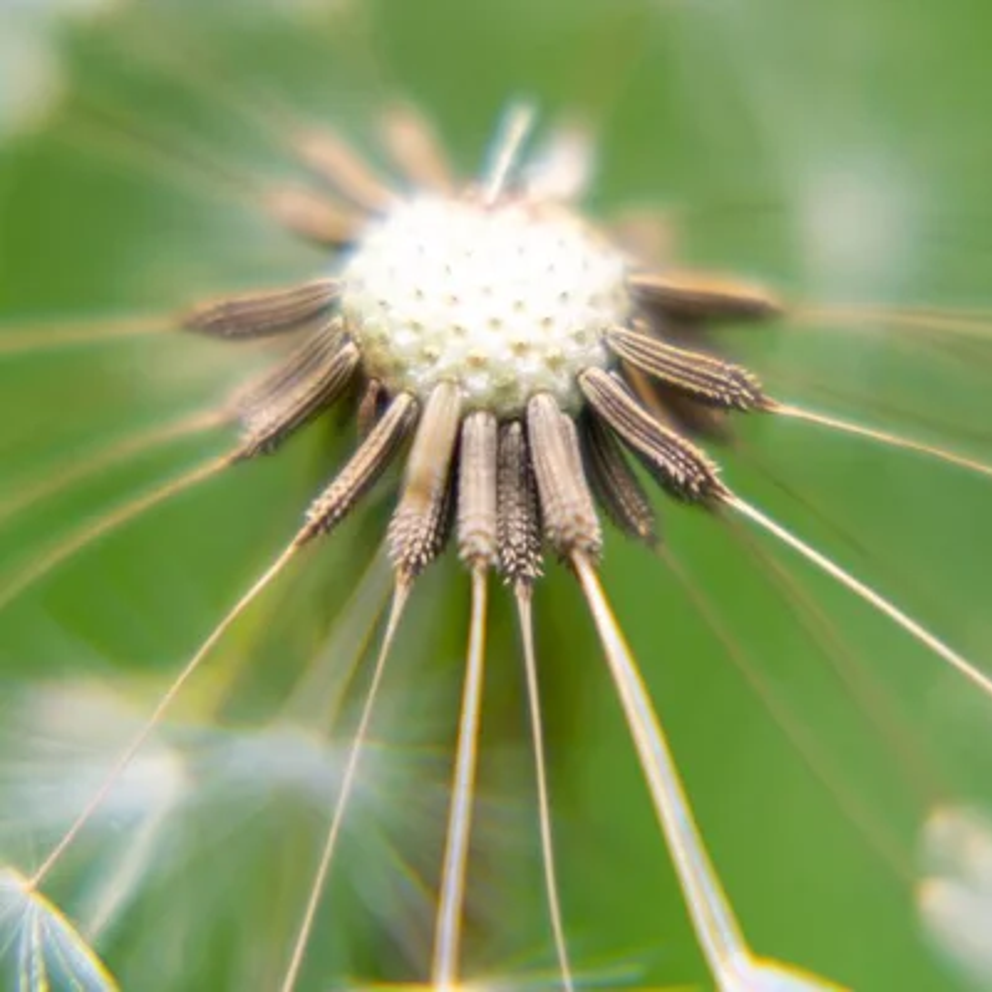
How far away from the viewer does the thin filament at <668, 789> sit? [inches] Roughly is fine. 2
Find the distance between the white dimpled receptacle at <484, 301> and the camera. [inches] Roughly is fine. 2
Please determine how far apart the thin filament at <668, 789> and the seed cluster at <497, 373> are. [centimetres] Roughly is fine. 1
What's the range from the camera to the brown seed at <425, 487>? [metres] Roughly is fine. 0.06
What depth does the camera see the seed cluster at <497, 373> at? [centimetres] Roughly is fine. 6
